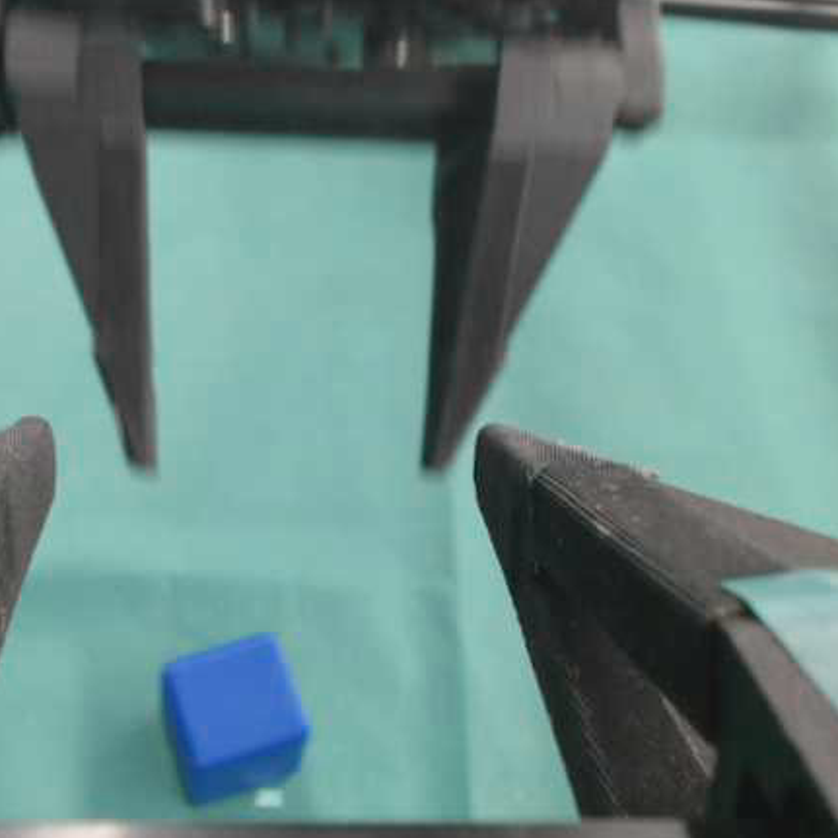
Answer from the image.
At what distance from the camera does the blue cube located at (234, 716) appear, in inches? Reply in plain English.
16 inches from the camera.
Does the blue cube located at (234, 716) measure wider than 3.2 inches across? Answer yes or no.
No.
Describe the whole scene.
Dark gripper fingers reach in from the top and from both sides over a green surface. A single blue cube rests on the surface toward the lower left, with nothing holding it.
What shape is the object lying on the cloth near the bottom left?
A cube
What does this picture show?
It shows a close view of dark robot gripper fingers above a green surface with a blue cube on it.
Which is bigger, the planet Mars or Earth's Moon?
Mars
